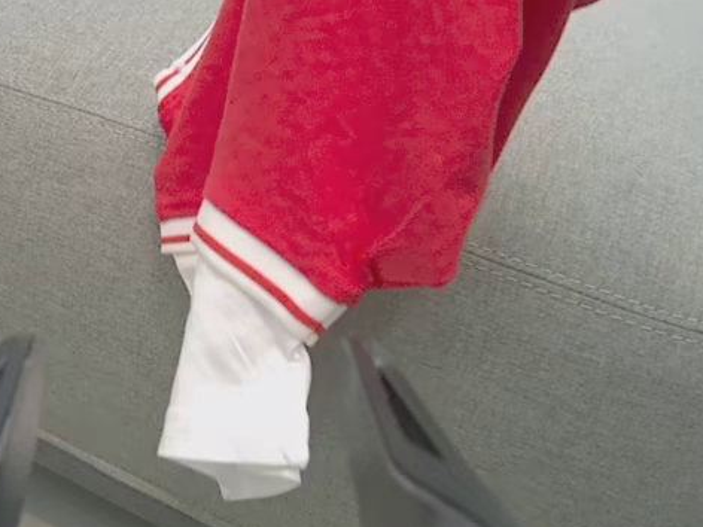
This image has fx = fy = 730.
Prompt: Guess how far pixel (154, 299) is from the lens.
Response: 37.7 cm

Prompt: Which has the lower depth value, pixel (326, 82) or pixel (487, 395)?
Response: Pixel (326, 82)

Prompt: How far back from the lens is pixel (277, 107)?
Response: 23.7 cm

